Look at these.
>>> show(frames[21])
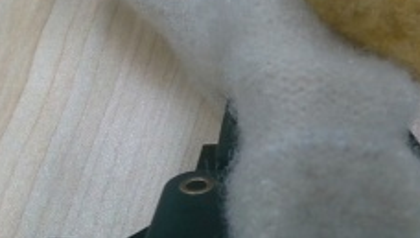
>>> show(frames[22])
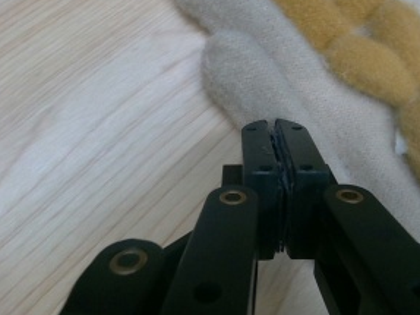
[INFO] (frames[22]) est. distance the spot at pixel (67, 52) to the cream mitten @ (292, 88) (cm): 8.2
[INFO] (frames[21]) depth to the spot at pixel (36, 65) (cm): 13.6
